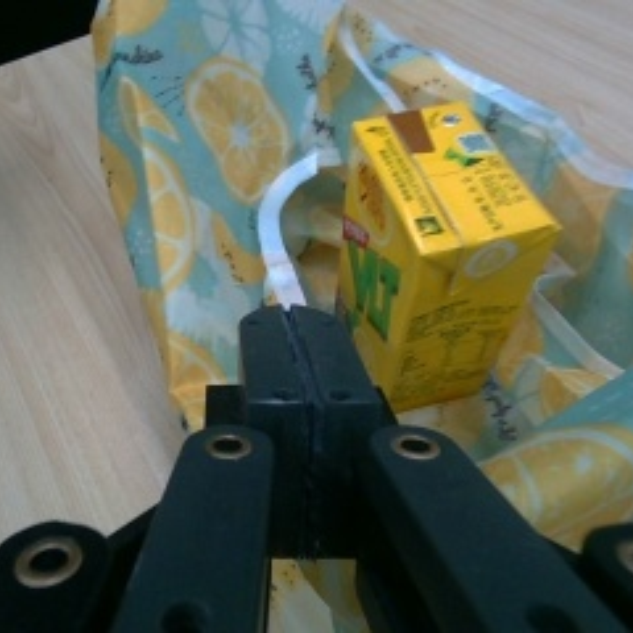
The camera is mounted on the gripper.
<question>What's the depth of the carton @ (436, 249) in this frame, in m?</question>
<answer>0.153 meters</answer>
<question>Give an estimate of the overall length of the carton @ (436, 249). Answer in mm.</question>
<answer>106 millimeters</answer>
